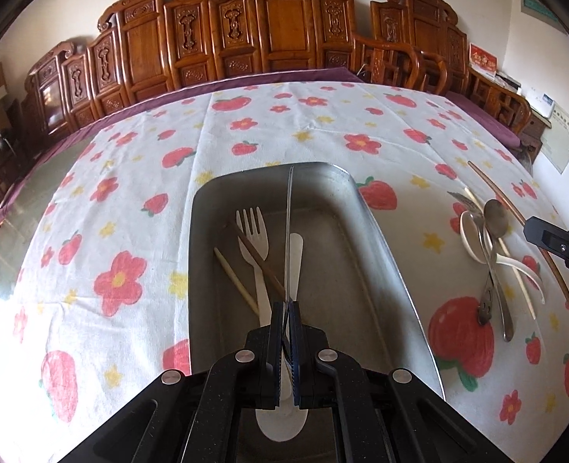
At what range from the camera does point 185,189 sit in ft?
0.850

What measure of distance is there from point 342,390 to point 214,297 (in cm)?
12.9

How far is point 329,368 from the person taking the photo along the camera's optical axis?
7.0cm

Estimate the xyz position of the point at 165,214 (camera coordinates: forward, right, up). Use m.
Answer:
(0.235, -0.130, 0.020)

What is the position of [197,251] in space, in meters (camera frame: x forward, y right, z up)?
(0.151, -0.058, -0.012)

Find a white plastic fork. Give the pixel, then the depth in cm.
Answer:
(253, 234), 19.9 cm

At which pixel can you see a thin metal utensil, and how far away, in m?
(288,219), 0.213 m

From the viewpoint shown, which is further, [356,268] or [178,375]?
[356,268]

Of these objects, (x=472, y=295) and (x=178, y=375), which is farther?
(x=472, y=295)

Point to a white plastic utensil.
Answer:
(295,257)

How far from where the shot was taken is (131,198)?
0.850 feet

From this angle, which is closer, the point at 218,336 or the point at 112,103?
the point at 218,336

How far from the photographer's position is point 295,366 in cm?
7.4

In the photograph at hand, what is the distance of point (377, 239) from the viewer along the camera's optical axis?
0.481 ft

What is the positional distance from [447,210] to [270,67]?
1.095 metres

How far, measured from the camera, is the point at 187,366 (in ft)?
0.463

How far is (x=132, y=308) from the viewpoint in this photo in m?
0.169

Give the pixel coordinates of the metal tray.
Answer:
(379, 239)

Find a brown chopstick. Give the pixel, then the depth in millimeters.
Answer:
(255, 257), 188 millimeters

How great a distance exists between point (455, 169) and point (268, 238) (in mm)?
298

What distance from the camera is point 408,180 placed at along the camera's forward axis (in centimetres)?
25.9

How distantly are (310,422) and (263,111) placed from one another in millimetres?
435

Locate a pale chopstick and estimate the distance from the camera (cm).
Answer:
[234,276], 18.1 cm
